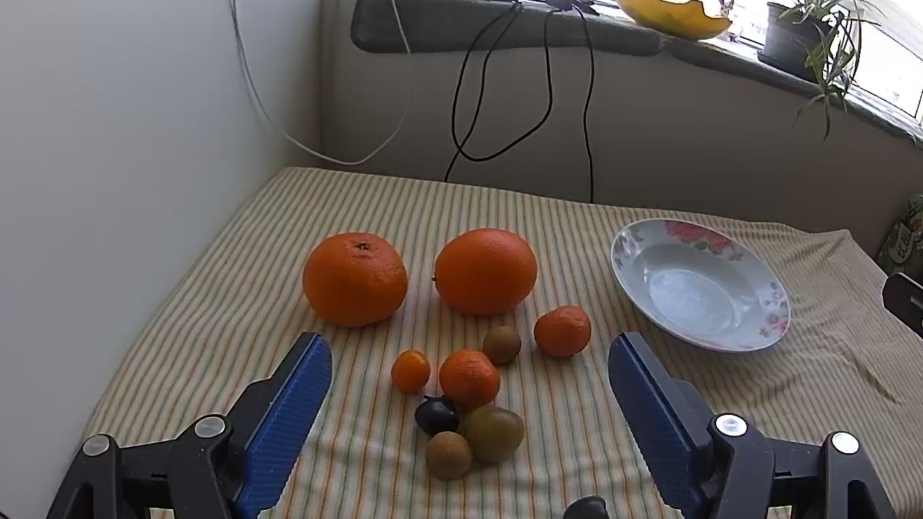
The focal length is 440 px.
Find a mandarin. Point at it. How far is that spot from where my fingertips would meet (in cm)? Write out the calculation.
Where the fingertips would meet: at (469, 335), depth: about 13.1 cm
Mandarin: at (562, 331), depth: about 27.2 cm
Ahead = object depth - fingertip depth = 27.2 - 13.1 = 14.1 cm
Right of the fingertips: about 6.1 cm
Down from the fingertips: about 3.6 cm
Straight-line distance = sqrt(ahead^2 + right^2 + down^2) = sqrt(14.1^2 + 6.1^2 + 3.6^2) = 15.8 cm
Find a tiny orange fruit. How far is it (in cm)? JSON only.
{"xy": [410, 372], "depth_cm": 24.3}
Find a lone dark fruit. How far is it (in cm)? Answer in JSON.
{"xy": [586, 517], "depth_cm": 17.5}
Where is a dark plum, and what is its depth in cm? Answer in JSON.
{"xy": [437, 414], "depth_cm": 22.4}
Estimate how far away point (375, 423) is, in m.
0.23
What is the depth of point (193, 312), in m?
0.28
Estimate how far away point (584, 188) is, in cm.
63.2
